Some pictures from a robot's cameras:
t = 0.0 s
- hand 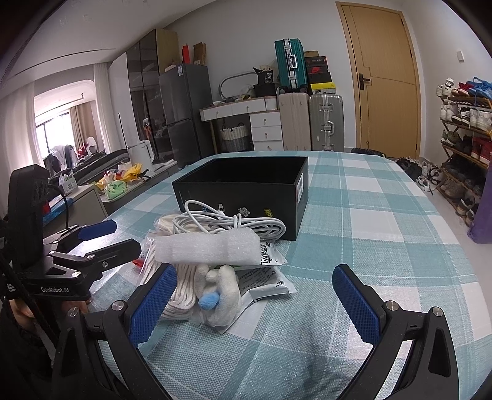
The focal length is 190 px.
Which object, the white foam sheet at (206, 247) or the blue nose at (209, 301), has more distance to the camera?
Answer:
white foam sheet
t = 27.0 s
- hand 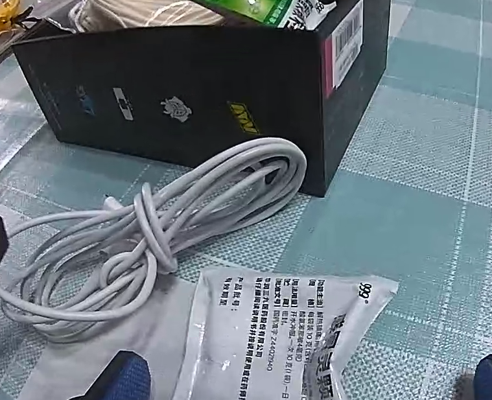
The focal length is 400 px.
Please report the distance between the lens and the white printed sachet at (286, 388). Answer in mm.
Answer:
111
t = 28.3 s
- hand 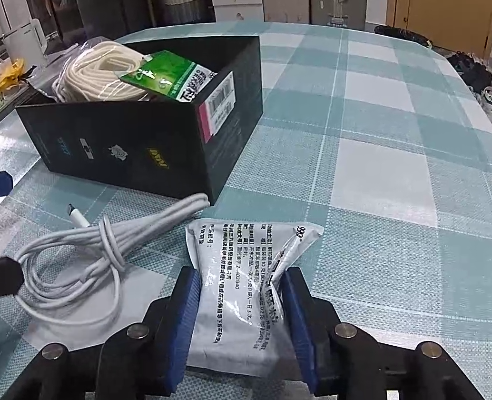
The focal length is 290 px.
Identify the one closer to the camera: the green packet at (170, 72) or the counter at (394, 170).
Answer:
green packet
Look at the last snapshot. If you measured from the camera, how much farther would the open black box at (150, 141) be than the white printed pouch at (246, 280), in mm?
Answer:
39
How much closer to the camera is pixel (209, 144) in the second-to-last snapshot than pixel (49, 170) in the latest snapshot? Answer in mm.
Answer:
58
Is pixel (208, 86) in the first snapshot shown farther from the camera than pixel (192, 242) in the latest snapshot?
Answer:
Yes.
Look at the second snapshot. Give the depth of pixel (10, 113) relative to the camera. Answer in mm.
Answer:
289
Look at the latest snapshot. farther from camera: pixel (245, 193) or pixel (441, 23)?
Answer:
pixel (441, 23)
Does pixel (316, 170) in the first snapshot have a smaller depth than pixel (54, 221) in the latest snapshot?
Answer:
No.
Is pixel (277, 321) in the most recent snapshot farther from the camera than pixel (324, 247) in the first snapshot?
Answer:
No.
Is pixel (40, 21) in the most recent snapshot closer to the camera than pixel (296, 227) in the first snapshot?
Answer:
No.
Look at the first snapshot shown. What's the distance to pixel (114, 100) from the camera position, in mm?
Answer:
2269
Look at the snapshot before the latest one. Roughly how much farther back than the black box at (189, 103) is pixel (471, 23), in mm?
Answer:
112
